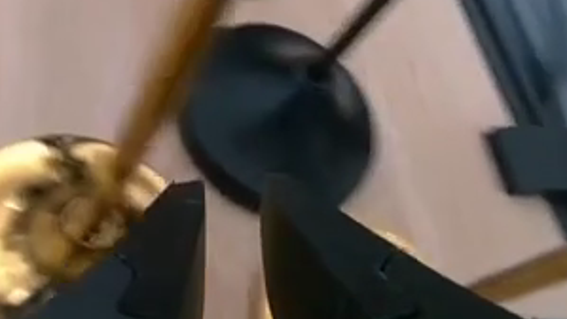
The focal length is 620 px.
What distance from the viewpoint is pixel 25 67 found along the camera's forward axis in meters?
0.172

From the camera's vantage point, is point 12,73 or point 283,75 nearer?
point 12,73

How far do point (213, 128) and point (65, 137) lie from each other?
45 mm

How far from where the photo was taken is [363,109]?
21.3 centimetres

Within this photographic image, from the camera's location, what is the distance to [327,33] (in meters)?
0.235

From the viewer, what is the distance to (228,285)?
176 millimetres

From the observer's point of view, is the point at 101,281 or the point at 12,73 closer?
the point at 101,281

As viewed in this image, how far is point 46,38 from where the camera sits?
179 millimetres

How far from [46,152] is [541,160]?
0.603 feet

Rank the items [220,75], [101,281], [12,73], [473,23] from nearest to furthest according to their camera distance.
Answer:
1. [101,281]
2. [12,73]
3. [220,75]
4. [473,23]

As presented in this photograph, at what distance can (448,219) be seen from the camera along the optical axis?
0.224 metres

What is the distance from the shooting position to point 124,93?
0.605 ft

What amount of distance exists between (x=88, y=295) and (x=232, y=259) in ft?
0.386

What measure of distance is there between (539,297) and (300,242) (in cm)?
16.9

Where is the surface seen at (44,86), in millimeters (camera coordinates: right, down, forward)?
(-71, -21, 173)

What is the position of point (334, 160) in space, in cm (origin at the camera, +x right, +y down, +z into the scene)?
(1.5, 0.0, 20.0)

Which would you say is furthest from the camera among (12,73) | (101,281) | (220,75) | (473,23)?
(473,23)

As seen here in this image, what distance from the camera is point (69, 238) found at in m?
0.151

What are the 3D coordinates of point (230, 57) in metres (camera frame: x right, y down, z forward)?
(-0.018, -0.033, 0.198)

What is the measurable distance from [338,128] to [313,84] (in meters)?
0.016

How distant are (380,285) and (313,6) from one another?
0.183 m

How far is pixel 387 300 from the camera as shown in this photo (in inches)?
2.66

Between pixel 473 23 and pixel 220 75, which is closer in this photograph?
pixel 220 75
